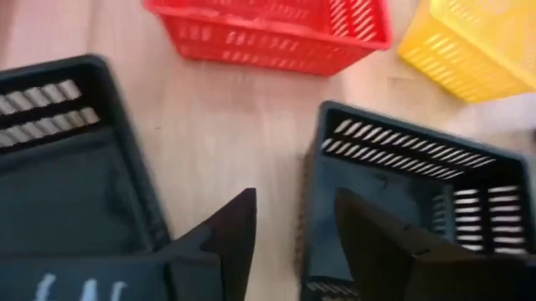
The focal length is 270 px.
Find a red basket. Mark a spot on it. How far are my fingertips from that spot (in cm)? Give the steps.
Where the fingertips would meet: at (294, 199), depth ≈ 10.9 cm
Red basket: at (304, 36), depth ≈ 16.1 cm
Ahead = object depth − fingertip depth = 16.1 − 10.9 = 5.2 cm
Right of the fingertips ≈ 1.1 cm
Down from the fingertips ≈ -8.8 cm
Distance = √(ahead² + right² + down²) = √(5.2² + 1.1² + (-8.8)²) = 10.3 cm
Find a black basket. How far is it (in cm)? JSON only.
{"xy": [79, 204], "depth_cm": 15.3}
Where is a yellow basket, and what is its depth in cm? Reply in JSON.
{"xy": [467, 44], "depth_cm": 19.8}
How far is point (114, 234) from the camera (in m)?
0.153
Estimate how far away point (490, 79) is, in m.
0.215
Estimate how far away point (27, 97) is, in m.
0.126
